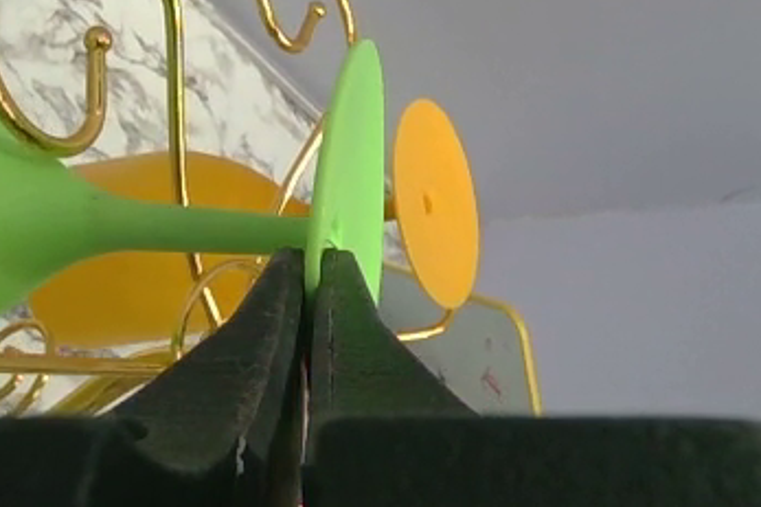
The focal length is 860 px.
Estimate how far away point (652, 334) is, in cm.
105.5
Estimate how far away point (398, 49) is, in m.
0.846
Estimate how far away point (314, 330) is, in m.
0.108
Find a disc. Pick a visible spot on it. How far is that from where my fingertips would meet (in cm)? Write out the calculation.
Where the fingertips would meet: at (316, 267), depth ≈ 14.9 cm
Disc: at (433, 189), depth ≈ 30.9 cm
Ahead = object depth − fingertip depth = 30.9 − 14.9 = 16.0 cm
Right of the fingertips ≈ 3.4 cm
Down from the fingertips ≈ -0.7 cm
Distance = √(ahead² + right² + down²) = √(16.0² + 3.4² + (-0.7)²) = 16.4 cm
